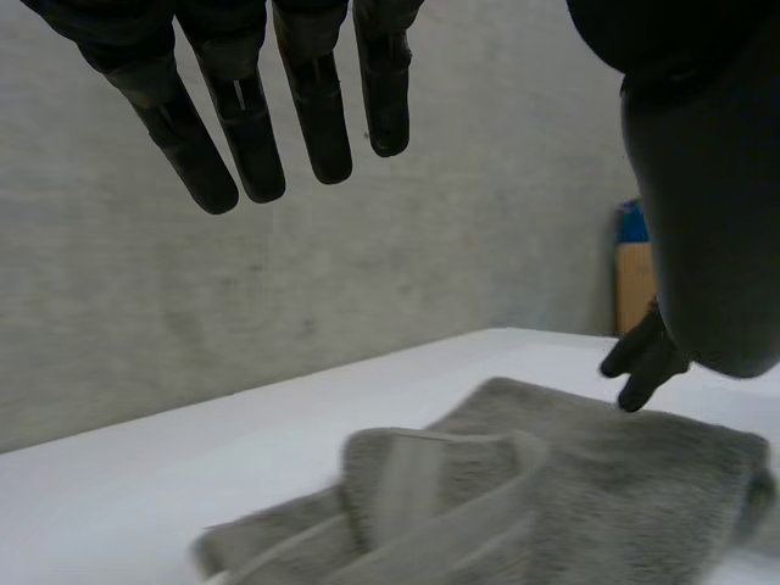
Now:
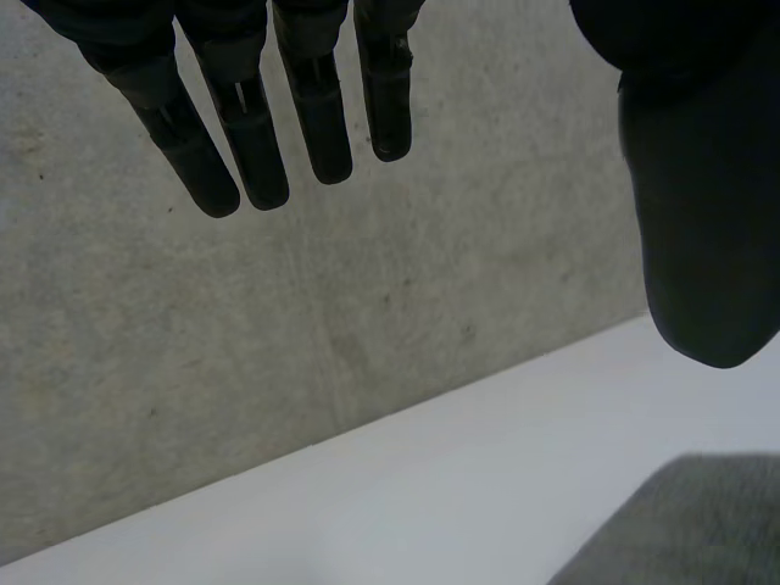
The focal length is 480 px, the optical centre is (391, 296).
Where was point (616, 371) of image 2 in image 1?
[434, 371]
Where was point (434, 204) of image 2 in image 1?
[292, 198]
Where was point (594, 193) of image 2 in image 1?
[439, 218]
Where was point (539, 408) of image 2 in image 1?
[362, 396]
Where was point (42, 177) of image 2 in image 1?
out of view
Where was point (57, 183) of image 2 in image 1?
out of view
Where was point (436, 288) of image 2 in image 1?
[283, 278]
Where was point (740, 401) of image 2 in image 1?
hidden
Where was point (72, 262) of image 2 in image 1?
out of view
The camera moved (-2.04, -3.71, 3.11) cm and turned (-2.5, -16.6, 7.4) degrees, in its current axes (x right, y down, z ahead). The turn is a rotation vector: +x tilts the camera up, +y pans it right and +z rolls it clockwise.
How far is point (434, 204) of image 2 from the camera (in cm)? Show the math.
In image 1: (292, 198)
Lens distortion: small
Corrected for the turn = (292, 198) rotated by (2.5, 16.6, -7.4) degrees = (419, 183)
Shift in y = 183 - 204 = -21 px
Pixels from centre = 183 - 296 = -113 px
Depth = (focal length * move down - pixels from centre * move ahead) / shift = (480 * (-3.71) - (-113) * 3.11) / (-21) = (-1780.8 - (-351.43)) / (-21) = -1429.37 / (-21) = 68.1 cm
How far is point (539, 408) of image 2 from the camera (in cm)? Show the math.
In image 1: (362, 396)
Lens distortion: small
Corrected for the turn = (362, 396) rotated by (2.5, 16.6, -7.4) degrees = (515, 371)
Shift in y = 371 - 408 = -37 px
Pixels from centre = 371 - 296 = 75 px
Depth = (focal length * move down - pixels from centre * move ahead) / shift = (480 * (-3.71) - 75 * 3.11) / (-37) = (-1780.8 - 233.25) / (-37) = -2014.05 / (-37) = 54.4 cm
